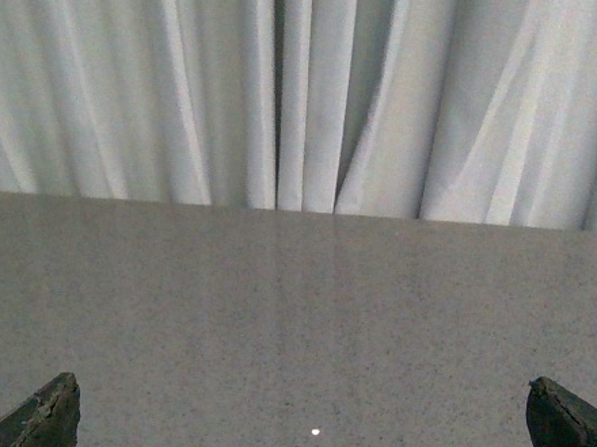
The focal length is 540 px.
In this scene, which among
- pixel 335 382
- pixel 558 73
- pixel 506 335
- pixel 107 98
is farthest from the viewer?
pixel 107 98

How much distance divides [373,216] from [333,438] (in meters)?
0.352

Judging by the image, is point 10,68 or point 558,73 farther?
point 10,68

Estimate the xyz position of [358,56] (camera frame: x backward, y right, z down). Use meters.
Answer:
(-0.581, 0.061, -0.172)

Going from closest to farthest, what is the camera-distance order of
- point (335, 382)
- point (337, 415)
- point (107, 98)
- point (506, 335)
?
point (337, 415) < point (335, 382) < point (506, 335) < point (107, 98)

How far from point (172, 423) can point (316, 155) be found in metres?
0.365

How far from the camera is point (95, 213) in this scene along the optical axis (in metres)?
0.685

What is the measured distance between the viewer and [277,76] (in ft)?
2.019

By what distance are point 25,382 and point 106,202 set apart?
346 mm

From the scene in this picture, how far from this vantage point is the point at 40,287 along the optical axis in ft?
1.730

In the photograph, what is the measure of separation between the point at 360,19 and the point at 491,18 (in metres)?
0.123

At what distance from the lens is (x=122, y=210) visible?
27.28 inches

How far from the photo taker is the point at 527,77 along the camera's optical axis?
1.788ft

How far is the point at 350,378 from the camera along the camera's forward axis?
419mm

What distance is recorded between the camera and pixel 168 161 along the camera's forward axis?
69.1 centimetres

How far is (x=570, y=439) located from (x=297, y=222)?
0.575m

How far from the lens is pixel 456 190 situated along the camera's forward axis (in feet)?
2.059

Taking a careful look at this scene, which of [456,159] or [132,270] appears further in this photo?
[456,159]

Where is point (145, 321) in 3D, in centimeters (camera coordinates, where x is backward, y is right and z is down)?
(-48.2, -14.0, 9.0)

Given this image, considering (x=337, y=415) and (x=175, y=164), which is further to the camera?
(x=175, y=164)

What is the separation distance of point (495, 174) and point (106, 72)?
469 millimetres

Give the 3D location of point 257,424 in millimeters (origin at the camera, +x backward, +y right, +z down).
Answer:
(-375, -30, 144)

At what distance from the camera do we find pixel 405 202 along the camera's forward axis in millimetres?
687
